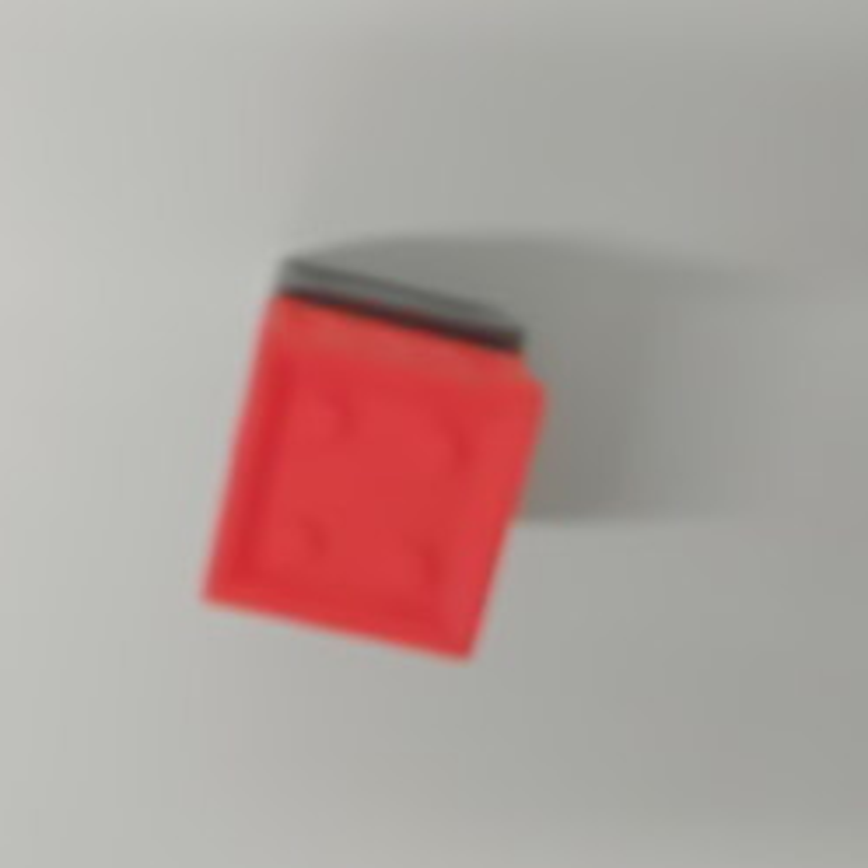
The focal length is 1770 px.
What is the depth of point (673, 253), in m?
0.425
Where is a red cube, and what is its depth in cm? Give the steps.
Location: (376, 484)
Opposite edges: (239, 426), (524, 497)
Apparent size = sqrt((524 - 239)**2 + (497 - 426)**2) = 294 px
Real size ~ 5.5 cm
Distance = focal length * real size / apparent size = 1770 * 5.5 / 294 = 33.1 cm
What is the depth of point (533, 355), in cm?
43.0
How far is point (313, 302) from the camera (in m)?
0.376
